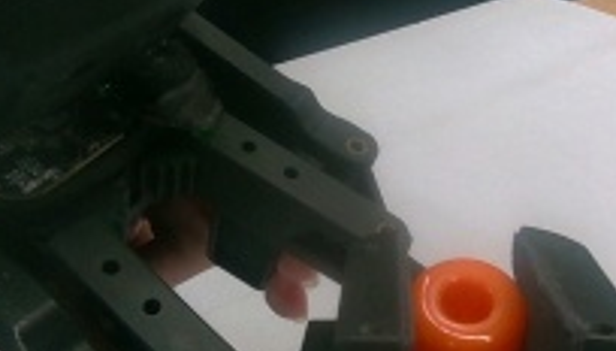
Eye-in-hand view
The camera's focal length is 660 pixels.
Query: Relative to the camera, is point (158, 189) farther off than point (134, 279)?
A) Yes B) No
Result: A
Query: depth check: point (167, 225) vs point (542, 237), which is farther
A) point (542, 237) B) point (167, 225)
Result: B
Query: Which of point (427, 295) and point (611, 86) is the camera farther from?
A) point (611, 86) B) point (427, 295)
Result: A
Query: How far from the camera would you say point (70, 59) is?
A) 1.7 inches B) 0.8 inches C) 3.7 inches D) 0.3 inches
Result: C
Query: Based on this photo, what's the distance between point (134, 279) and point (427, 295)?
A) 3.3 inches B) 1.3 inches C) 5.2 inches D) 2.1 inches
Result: D
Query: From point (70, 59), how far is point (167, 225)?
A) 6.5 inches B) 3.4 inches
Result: B
